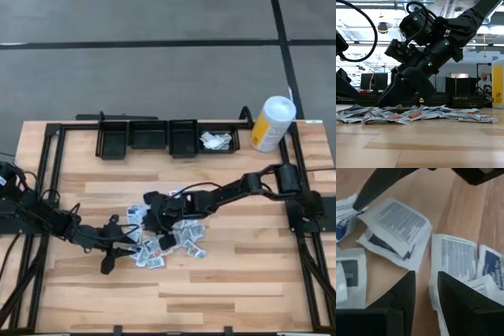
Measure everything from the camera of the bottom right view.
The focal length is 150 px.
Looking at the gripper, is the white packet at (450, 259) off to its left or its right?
right
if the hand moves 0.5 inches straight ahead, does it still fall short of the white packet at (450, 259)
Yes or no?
Yes.
